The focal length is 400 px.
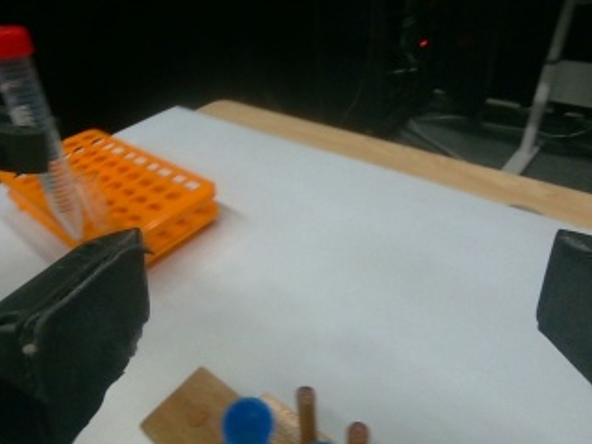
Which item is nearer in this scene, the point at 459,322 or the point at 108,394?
the point at 108,394

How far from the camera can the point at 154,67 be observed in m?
1.348

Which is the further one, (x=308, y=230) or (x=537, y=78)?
(x=537, y=78)

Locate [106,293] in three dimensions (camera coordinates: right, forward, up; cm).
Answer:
(-3.4, 7.1, -1.3)

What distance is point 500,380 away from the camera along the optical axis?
10.19 inches

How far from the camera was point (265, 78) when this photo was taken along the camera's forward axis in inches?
67.84

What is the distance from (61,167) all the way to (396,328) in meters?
0.243

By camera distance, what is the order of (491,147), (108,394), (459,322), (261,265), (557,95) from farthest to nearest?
(491,147) → (557,95) → (261,265) → (459,322) → (108,394)

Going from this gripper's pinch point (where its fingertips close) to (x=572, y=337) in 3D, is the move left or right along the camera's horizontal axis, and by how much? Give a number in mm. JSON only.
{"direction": "right", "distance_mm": 43}

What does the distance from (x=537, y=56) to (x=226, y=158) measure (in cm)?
189.9

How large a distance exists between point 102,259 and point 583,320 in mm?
89

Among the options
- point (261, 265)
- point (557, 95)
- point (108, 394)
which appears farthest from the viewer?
point (557, 95)

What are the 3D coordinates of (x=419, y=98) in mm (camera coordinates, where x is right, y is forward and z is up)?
(626, 2031, 626)

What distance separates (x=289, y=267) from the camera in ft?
1.172

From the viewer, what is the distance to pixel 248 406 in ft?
0.425

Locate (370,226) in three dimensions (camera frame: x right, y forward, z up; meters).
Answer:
(0.073, 0.393, -0.005)

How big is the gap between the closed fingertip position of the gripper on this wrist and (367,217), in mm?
299

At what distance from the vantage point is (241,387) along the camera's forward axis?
0.270 m

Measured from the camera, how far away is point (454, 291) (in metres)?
0.321

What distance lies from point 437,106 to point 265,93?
0.965m

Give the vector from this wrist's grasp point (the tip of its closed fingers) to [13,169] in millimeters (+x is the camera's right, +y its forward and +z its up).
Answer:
(-154, 94, 33)

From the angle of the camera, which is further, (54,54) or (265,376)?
(54,54)

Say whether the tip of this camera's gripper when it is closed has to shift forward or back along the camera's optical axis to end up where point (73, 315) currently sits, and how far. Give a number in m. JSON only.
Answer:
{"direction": "back", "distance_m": 0.049}

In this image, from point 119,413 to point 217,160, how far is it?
334mm

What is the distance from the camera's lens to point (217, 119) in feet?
2.066

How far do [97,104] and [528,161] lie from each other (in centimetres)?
156.8

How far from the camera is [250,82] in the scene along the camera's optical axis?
175.1 centimetres
